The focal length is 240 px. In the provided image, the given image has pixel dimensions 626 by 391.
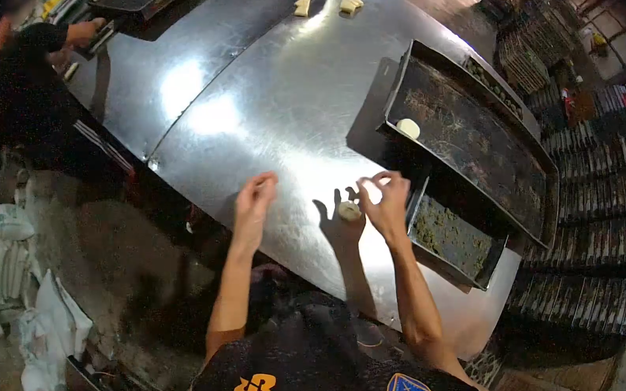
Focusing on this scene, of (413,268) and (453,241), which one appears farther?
(453,241)

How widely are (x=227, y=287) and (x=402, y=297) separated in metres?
0.322

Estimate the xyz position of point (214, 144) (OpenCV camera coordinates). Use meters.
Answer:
(-0.249, -0.133, 0.573)

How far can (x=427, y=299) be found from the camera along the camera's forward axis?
1.257ft

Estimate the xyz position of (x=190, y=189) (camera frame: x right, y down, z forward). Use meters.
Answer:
(-0.301, -0.019, 0.545)

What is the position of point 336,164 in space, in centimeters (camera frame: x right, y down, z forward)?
(5.9, -7.7, 60.0)

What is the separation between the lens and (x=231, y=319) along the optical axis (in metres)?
0.390

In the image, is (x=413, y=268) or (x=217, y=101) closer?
(x=413, y=268)

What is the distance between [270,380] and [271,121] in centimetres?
56.0

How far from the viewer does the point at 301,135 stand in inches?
23.70

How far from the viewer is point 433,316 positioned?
368mm

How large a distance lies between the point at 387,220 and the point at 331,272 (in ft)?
0.677

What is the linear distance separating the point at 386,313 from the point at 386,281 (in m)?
0.088

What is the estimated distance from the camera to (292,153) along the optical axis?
0.593 metres

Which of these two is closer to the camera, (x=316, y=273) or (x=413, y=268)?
(x=413, y=268)

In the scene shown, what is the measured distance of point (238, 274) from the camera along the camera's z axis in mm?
394

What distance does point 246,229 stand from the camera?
0.398 m

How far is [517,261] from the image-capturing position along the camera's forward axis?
640 mm

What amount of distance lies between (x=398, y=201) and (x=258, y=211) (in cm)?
26.3

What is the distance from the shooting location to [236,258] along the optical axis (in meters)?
0.391

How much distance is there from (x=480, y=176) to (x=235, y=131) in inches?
27.09

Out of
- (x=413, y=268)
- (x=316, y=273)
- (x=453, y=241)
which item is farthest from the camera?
(x=453, y=241)

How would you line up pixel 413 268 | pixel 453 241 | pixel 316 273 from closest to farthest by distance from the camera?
pixel 413 268 → pixel 316 273 → pixel 453 241
